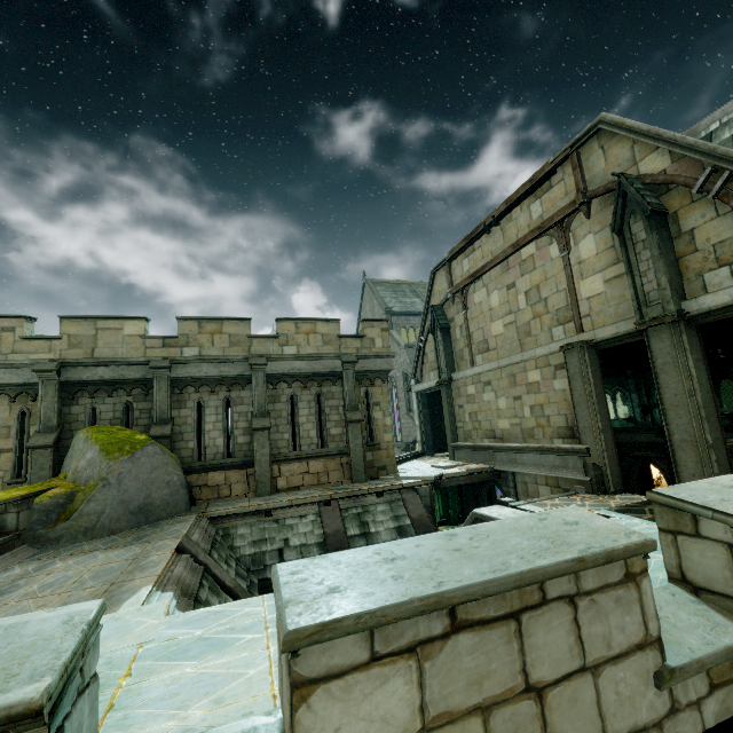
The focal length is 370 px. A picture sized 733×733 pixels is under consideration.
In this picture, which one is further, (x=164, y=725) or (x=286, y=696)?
(x=164, y=725)

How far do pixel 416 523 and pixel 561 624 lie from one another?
10.5 metres

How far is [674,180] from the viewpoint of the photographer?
8.80m

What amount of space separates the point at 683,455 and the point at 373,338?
34.4 ft

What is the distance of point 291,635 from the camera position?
1.73 meters

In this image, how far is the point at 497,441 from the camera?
15.0 m

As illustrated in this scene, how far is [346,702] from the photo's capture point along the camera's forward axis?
1.80 metres

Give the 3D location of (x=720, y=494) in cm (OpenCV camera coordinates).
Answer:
(317, 114, 327)

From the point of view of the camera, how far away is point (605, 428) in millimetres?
10516

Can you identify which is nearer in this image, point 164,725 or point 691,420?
point 164,725

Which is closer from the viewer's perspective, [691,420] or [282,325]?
[691,420]

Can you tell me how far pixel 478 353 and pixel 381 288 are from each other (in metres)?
30.1

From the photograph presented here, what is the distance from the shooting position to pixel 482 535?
2.64m

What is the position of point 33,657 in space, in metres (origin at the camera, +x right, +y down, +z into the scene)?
(-1.48, 1.29, 1.63)

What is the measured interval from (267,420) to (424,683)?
12078 mm

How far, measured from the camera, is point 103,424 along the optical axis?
12172 millimetres

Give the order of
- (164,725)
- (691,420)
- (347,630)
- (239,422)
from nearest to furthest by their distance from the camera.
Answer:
(347,630) < (164,725) < (691,420) < (239,422)

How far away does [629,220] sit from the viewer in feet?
31.3

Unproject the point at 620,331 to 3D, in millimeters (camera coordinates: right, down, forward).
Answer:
(6965, -959, 10062)

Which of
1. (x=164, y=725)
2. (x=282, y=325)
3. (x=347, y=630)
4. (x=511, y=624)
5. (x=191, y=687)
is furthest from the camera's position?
(x=282, y=325)

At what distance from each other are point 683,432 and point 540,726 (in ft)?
29.4

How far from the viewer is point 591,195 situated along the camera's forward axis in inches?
428

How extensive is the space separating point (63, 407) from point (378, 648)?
14.1 metres
